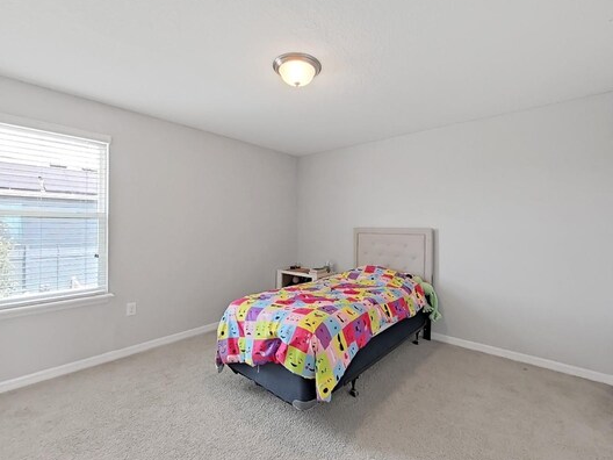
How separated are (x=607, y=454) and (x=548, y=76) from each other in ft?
8.01

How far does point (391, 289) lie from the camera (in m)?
2.96

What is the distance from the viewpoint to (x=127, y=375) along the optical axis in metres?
2.69

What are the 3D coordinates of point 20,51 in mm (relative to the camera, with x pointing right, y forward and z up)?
(-1836, 2060, 1150)

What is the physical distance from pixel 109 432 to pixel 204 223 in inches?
86.6

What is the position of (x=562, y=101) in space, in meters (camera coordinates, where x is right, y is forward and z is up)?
(2.27, 2.68, 1.14)

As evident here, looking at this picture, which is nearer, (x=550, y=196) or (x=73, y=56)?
(x=73, y=56)

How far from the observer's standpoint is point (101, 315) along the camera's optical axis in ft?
9.74

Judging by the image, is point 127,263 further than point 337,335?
Yes

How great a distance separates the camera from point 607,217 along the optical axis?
8.23ft

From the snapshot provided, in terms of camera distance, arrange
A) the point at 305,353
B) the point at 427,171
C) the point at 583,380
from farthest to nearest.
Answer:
1. the point at 427,171
2. the point at 583,380
3. the point at 305,353

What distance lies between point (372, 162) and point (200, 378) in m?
3.05

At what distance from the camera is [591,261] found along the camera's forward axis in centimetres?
259

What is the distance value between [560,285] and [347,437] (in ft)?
7.53

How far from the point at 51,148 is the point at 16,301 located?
1253mm

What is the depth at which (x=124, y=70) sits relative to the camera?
2.28 meters

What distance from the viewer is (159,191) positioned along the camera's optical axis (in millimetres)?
3323

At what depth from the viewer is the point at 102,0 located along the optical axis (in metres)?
1.57

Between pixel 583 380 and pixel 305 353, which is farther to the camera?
pixel 583 380

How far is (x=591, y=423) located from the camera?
198 cm

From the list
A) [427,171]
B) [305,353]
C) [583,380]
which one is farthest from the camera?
[427,171]

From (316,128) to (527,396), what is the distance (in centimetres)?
310

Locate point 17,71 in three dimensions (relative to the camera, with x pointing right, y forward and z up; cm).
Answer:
(-209, 233, 115)
